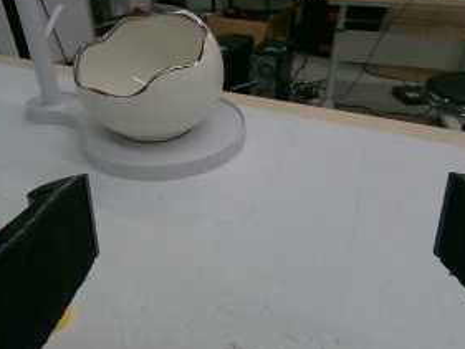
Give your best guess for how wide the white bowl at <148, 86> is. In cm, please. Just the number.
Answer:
12.2
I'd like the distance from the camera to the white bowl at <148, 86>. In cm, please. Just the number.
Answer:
27.4
